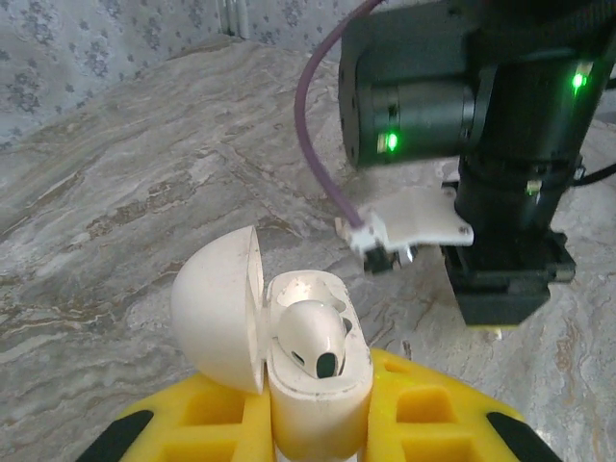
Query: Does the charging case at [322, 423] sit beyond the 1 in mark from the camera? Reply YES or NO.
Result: YES.
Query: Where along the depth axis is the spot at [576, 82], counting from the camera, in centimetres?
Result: The depth is 15.0 cm.
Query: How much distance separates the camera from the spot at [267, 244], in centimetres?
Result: Around 35.6 cm.
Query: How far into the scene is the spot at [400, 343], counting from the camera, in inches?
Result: Approximately 11.6 in.
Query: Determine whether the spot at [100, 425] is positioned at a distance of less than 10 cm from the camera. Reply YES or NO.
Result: NO.
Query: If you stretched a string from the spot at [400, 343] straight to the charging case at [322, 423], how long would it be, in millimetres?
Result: Around 246 mm, point to point.
